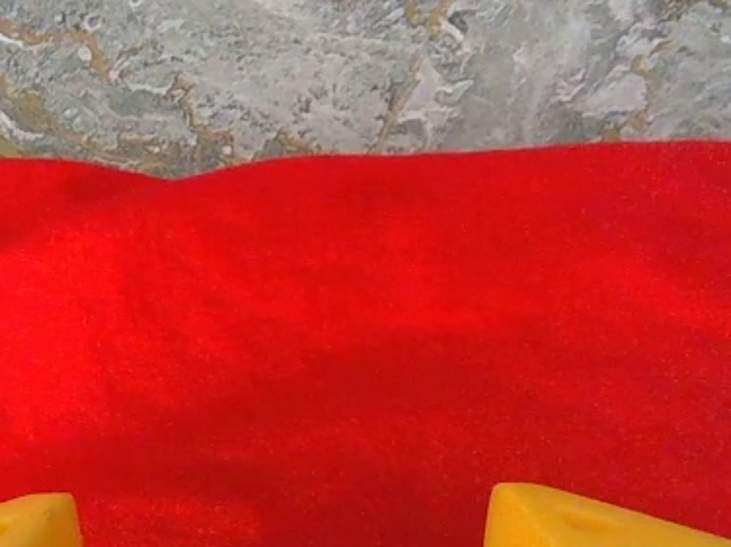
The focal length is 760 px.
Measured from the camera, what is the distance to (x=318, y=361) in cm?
12.1

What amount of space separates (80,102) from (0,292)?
38mm

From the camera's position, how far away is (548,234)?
0.124 meters

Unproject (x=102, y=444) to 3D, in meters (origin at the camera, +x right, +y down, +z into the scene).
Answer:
(-0.042, 0.028, 0.119)

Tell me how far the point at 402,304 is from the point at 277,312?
0.020 meters

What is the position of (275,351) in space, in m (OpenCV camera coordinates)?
(-0.014, 0.012, 0.121)

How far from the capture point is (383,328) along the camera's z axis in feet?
0.400

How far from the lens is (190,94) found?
0.133 m

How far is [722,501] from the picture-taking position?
0.121 metres

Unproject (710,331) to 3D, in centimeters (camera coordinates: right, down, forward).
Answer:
(5.3, 0.9, 12.4)

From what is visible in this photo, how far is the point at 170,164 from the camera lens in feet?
0.430

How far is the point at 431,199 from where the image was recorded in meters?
0.121

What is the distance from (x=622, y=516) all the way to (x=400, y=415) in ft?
0.139

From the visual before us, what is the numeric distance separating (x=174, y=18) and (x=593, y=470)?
4.10 inches

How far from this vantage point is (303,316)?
0.121 m

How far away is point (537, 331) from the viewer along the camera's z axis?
123mm

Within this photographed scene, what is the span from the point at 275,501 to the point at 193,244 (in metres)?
0.042

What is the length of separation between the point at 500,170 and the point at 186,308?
0.054 meters
